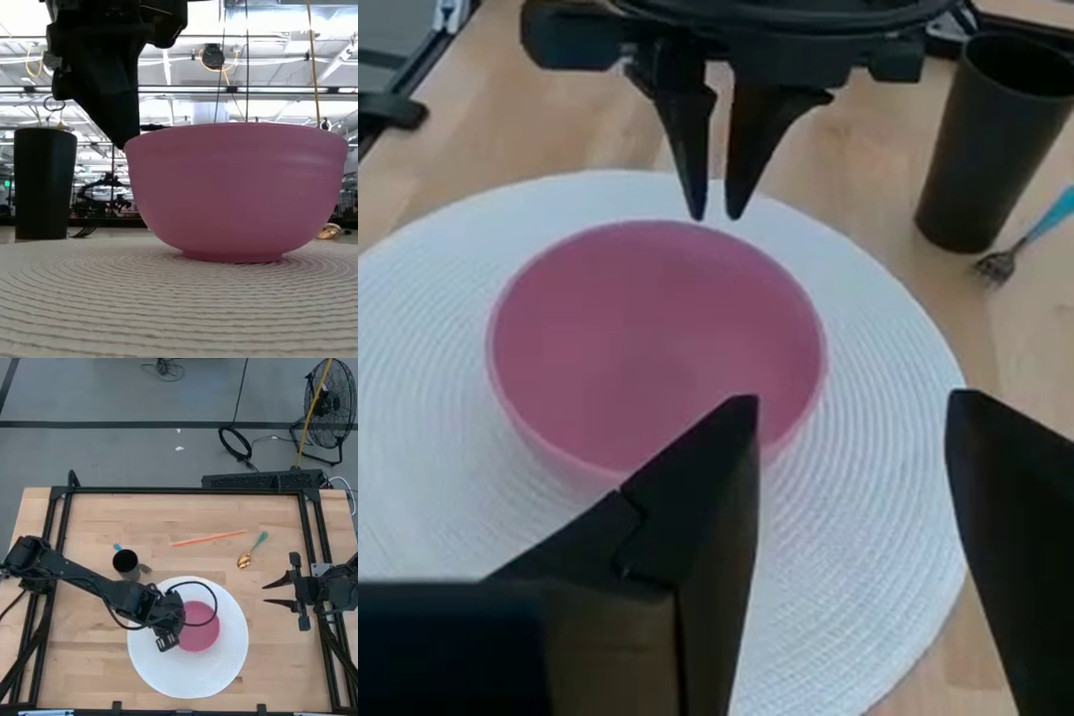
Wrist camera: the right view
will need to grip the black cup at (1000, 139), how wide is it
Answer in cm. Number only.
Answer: 6.7
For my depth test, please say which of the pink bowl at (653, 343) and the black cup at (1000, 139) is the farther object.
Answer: black cup
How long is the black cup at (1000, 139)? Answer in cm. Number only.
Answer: 14.3
